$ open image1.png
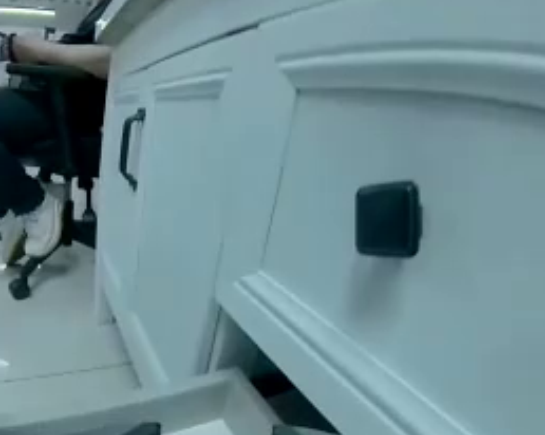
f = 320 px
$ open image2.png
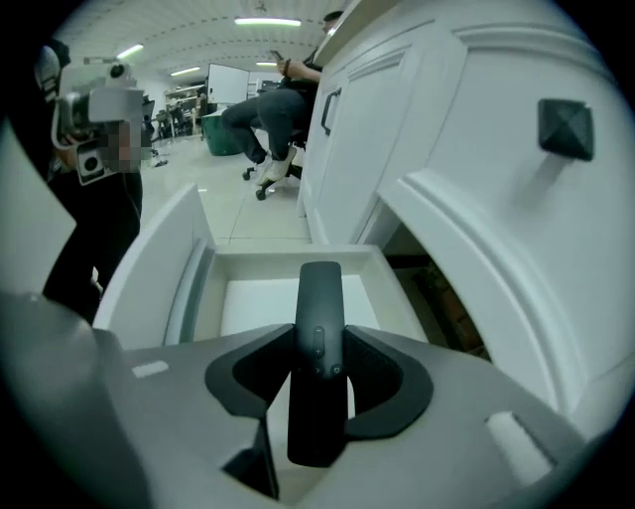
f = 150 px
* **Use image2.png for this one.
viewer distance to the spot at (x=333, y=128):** 314 mm
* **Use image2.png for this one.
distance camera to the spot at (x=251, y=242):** 690 mm
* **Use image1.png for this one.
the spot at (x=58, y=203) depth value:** 993 mm
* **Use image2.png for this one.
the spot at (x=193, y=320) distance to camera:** 102 mm
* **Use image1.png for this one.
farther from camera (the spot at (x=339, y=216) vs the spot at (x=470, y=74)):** The spot at (x=339, y=216)
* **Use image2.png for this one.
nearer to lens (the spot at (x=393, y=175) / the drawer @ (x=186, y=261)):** The drawer @ (x=186, y=261)
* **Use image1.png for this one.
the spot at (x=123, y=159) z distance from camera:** 494 mm
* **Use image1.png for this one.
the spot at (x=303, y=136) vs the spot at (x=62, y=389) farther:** The spot at (x=62, y=389)
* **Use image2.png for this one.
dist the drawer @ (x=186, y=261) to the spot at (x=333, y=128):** 410 mm
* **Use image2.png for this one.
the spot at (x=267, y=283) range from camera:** 208 mm
